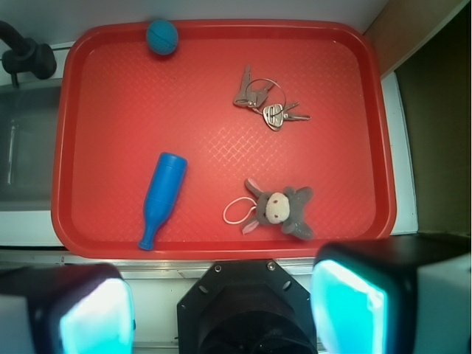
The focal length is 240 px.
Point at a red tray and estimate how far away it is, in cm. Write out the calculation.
Position in the image: (110, 110)
Opposite edges: (56, 140), (388, 140)
Size in pixels = 388 − 56 = 332 px
Actual size ≈ 41.3 cm
Depth = focal length × actual size / size in pixels = 240 × 41.3 / 332 = 29.9 cm
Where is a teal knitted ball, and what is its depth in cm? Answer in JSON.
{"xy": [163, 36], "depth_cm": 29.5}
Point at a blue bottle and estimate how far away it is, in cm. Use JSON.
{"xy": [163, 197], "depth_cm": 26.8}
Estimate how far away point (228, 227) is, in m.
0.292
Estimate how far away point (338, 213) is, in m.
0.296
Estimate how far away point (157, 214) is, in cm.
26.7
